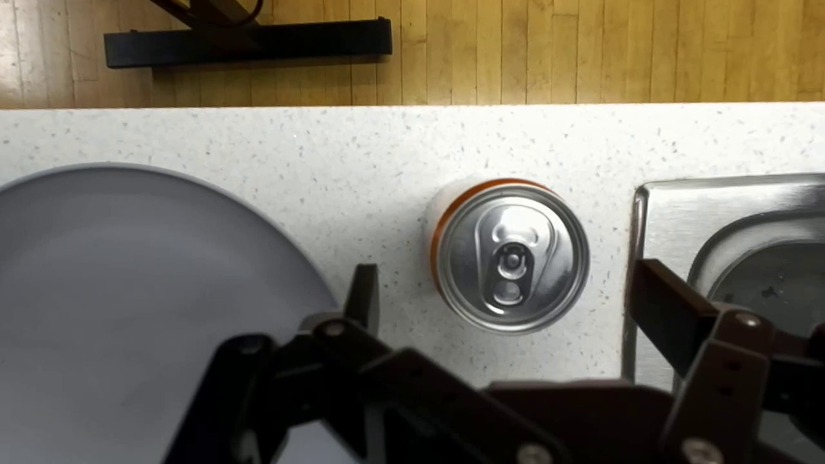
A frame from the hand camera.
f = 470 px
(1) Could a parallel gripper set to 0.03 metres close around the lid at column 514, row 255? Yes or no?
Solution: No.
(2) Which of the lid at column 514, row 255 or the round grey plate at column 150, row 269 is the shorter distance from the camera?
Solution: The lid.
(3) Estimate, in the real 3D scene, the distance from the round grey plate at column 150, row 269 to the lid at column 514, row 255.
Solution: 20.8 centimetres.
